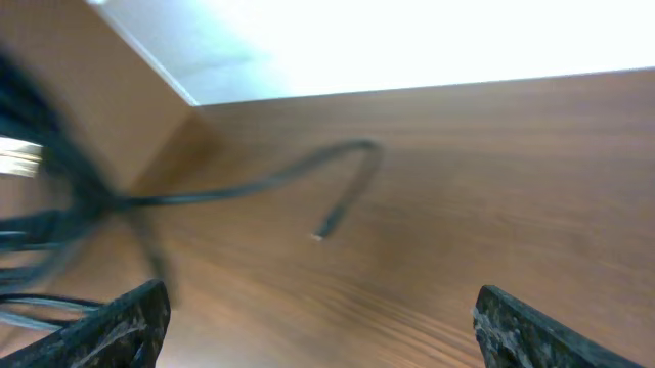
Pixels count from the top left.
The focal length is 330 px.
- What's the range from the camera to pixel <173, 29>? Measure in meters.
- Roughly 0.798m.
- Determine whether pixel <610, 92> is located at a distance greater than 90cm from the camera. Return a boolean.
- False
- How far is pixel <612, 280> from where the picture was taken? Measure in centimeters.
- Roughly 30.5cm.
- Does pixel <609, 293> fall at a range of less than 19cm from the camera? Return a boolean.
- False
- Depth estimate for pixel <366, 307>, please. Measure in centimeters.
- Roughly 40.5cm.
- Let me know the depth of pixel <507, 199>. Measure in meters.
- Roughly 0.401m.
